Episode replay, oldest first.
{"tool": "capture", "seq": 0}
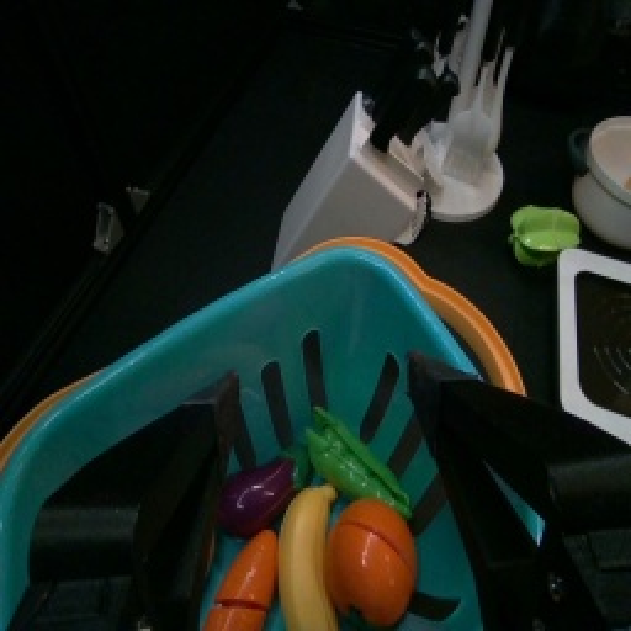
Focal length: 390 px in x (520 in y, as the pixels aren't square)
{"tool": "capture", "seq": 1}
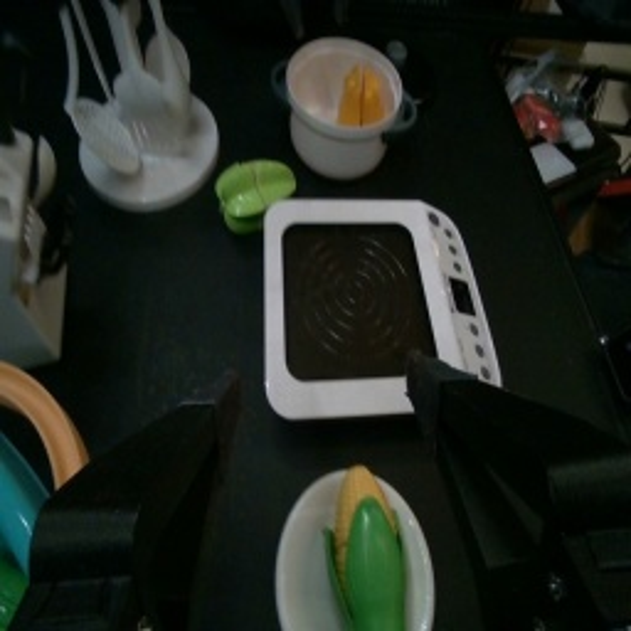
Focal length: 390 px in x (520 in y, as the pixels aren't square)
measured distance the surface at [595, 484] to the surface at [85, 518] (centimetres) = 9.5
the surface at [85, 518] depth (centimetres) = 7.0
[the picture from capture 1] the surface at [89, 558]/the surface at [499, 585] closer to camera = surface at [89, 558]
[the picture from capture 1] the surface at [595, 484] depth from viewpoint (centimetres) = 7.3
